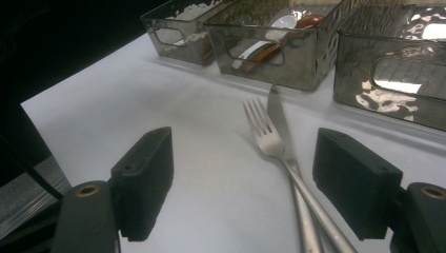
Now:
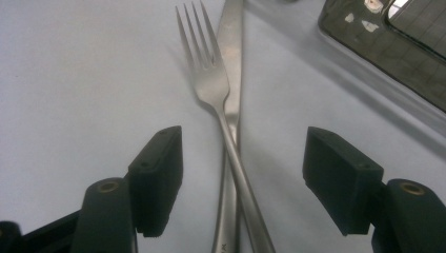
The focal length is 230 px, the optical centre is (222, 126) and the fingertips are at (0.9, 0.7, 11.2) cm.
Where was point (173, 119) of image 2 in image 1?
[247, 171]
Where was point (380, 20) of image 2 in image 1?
[374, 88]
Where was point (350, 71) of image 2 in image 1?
[368, 122]
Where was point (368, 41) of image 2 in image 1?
[373, 102]
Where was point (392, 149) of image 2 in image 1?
[424, 164]
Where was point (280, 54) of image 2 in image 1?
[313, 121]
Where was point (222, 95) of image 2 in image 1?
[280, 148]
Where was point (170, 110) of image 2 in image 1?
[244, 165]
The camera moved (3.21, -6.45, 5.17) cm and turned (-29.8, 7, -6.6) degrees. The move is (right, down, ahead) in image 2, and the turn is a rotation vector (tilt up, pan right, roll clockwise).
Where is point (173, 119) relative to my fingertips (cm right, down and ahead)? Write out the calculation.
Same point in image 1: (247, 171)
Lens distortion: small
With the camera's turn undone = (247, 171) rotated by (29.8, -7, 6.6) degrees = (220, 49)
Parallax in y = 49 - 119 = -70 px
Pixels from centre = 49 - 126 = -77 px
Depth = (focal length · move down - pixels from centre · move ahead) / parallax = (230 · (-6.45) - (-77) · 5.17) / (-70) = (-1483.5 - (-398.09)) / (-70) = -1085.41 / (-70) = 15.5 cm
Right of the camera = (x - centre x) · depth / focal length = (173 - 222) · 15.5 / 230 = -3.3 cm
Down from the camera = (y - centre y) · depth / focal length = (119 - 126) · 15.5 / 230 = -0.5 cm
From the fingertips = (right, down, depth) - fingertips = (-3.3, -0.5, 15.5) - (0.9, 0.7, 11.2) = (-4.2, -1.2, 4.3) cm
Would the fingertips close on that exact spot? no
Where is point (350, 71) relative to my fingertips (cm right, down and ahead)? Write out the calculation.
Same point in image 1: (368, 122)
Lens distortion: small
With the camera's turn undone = (368, 122) rotated by (29.8, -7, 6.6) degrees = (354, 12)
Parallax in y = 12 - 71 = -59 px
Pixels from centre = 12 - 126 = -114 px
Depth = (focal length · move down - pixels from centre · move ahead) / parallax = (230 · (-6.45) - (-114) · 5.17) / (-59) = (-1483.5 - (-589.38)) / (-59) = -894.12 / (-59) = 15.2 cm
Right of the camera = (x - centre x) · depth / focal length = (350 - 222) · 15.2 / 230 = 8.5 cm
Down from the camera = (y - centre y) · depth / focal length = (71 - 126) · 15.2 / 230 = -3.6 cm
From the fingertips = (right, down, depth) - fingertips = (8.5, -3.6, 15.2) - (0.9, 0.7, 11.2) = (7.6, -4.3, 4.0) cm
Would the fingertips close on that exact spot? no
